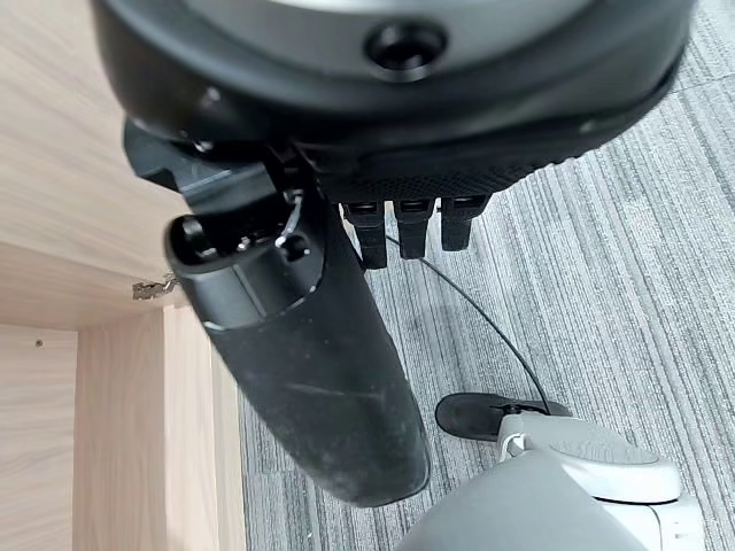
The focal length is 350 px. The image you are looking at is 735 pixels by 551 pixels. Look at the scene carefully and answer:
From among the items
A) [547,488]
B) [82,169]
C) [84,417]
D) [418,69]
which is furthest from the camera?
[84,417]

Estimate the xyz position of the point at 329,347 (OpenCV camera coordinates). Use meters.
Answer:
(-0.007, 0.012, 0.066)

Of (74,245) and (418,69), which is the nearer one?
(418,69)

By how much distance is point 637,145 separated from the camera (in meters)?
0.537

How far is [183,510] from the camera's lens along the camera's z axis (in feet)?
1.807

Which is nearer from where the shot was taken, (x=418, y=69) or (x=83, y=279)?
(x=418, y=69)

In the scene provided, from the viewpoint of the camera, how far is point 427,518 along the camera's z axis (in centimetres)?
17.0

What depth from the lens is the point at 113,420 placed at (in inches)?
24.60

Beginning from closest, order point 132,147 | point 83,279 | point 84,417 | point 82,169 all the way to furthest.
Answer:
1. point 132,147
2. point 82,169
3. point 83,279
4. point 84,417

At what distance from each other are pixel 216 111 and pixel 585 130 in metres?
0.055

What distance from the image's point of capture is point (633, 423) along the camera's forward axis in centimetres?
47.3

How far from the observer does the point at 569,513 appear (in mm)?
157

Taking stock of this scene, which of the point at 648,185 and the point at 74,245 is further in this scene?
the point at 648,185

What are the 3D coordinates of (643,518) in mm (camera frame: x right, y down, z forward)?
(155, 129, 191)

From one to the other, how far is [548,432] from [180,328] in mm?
586

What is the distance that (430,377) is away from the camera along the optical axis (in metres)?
0.559

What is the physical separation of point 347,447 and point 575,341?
53.7 cm

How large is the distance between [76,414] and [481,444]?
73.7cm

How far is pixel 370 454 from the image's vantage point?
0.261 feet

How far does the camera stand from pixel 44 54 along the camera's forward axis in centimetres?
22.6

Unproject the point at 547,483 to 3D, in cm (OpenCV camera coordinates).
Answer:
(9.4, 10.3, 18.1)

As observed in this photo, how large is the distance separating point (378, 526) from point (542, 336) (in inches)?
15.15

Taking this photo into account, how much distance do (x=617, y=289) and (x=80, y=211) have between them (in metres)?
0.683
